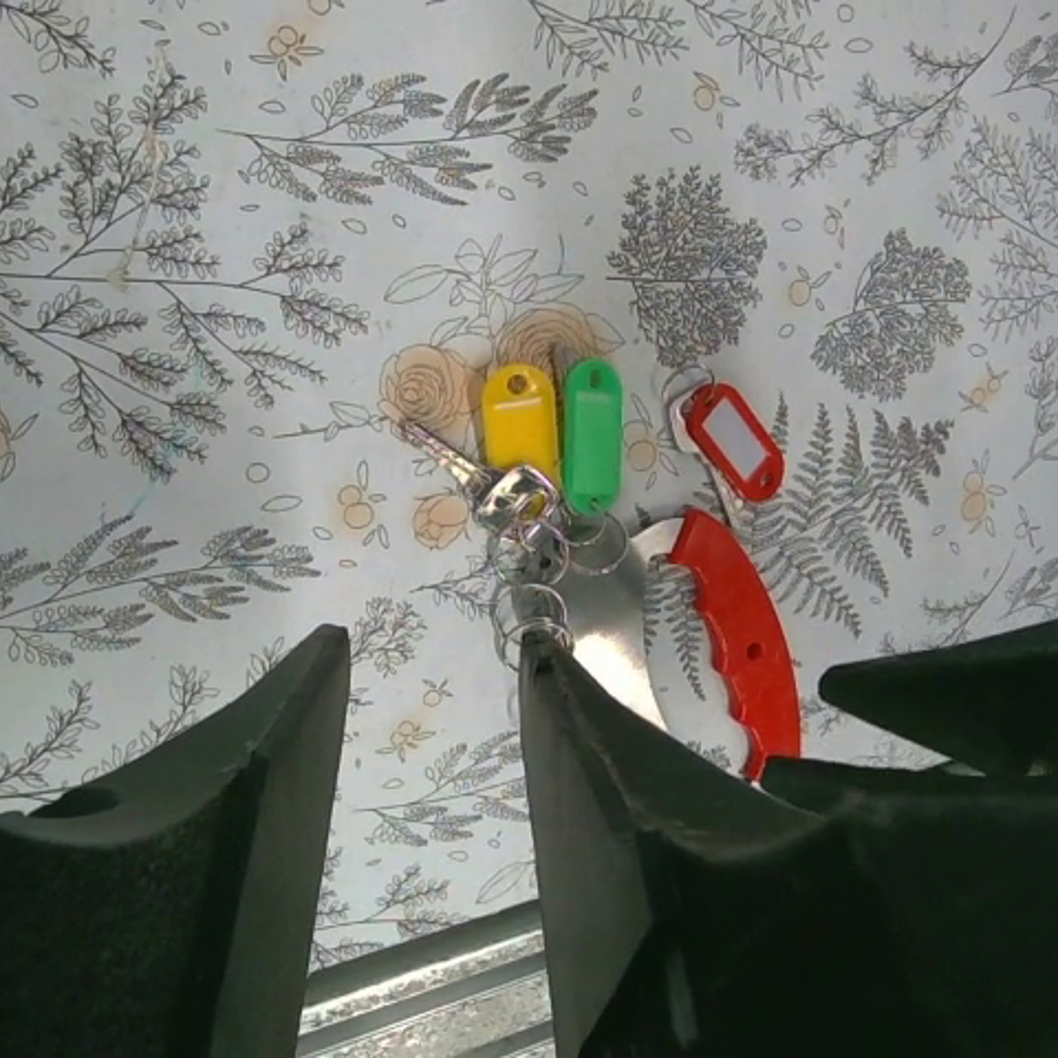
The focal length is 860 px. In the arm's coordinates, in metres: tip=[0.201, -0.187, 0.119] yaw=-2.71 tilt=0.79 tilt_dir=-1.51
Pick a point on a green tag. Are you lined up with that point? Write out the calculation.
Green tag: at (594, 395)
Going straight down, the gripper lands at: (298, 548)
Gap right in the image ~ 0.092 m
Gap up in the image ~ 0.045 m
Image right, in the arm's axes = (cos(yaw), sin(yaw)) = (cos(-2.71), sin(-2.71)) = (-0.908, -0.418)
Image up, in the arm's axes = (-sin(yaw), cos(yaw)) = (0.418, -0.908)
Move = gap right * image right + gap up * image up = 0.092 * (-0.908, -0.418) + 0.045 * (0.418, -0.908) = (-0.065, -0.079) m
Goal = tip + move = (0.201, -0.187) + (-0.065, -0.079) = (0.136, -0.266) m
Length of the move = sqrt((-0.065)**2 + (-0.079)**2) = 0.102 m
Lined up (within 0.02 m)? 0.102 >= 0.02, so no
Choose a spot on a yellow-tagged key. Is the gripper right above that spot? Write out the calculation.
Yellow-tagged key: at (519, 395)
Going straight down, the gripper lands at: (298, 548)
Gap right in the image ~ 0.063 m
Gap up in the image ~ 0.045 m
Image right, in the arm's axes = (cos(yaw), sin(yaw)) = (cos(-2.71), sin(-2.71)) = (-0.908, -0.418)
Image up, in the arm's axes = (-sin(yaw), cos(yaw)) = (0.418, -0.908)
Move = gap right * image right + gap up * image up = 0.063 * (-0.908, -0.418) + 0.045 * (0.418, -0.908) = (-0.038, -0.067) m
Goal = tip + move = (0.201, -0.187) + (-0.038, -0.067) = (0.163, -0.254) m
Length of the move = sqrt((-0.038)**2 + (-0.067)**2) = 0.077 m
Lined up (within 0.02 m)? 0.077 >= 0.02, so no
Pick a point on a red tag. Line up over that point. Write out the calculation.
Red tag: at (726, 428)
Going straight down, the gripper lands at: (298, 548)
Gap right in the image ~ 0.143 m
Gap up in the image ~ 0.034 m
Image right, in the arm's axes = (cos(yaw), sin(yaw)) = (cos(-2.71), sin(-2.71)) = (-0.908, -0.418)
Image up, in the arm's axes = (-sin(yaw), cos(yaw)) = (0.418, -0.908)
Move = gap right * image right + gap up * image up = 0.143 * (-0.908, -0.418) + 0.034 * (0.418, -0.908) = (-0.116, -0.091) m
Goal = tip + move = (0.201, -0.187) + (-0.116, -0.091) = (0.085, -0.278) m
Length of the move = sqrt((-0.116)**2 + (-0.091)**2) = 0.147 m
Lined up to begin with (within 0.02 m)? 0.147 >= 0.02, so no
